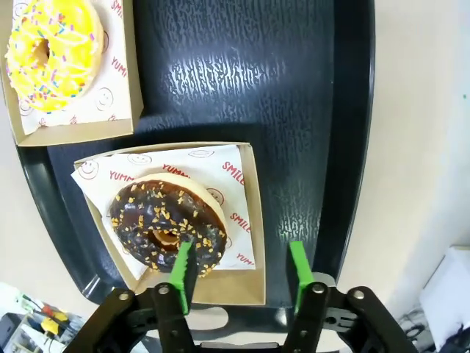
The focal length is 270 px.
7 in of clearance, enough for the dark chocolate donut? Return a boolean. Answer: true
I'd like the distance from the camera to the dark chocolate donut. Answer: 6 in
From where this photo was taken, how far away is the cardboard tray? Answer: 7 in
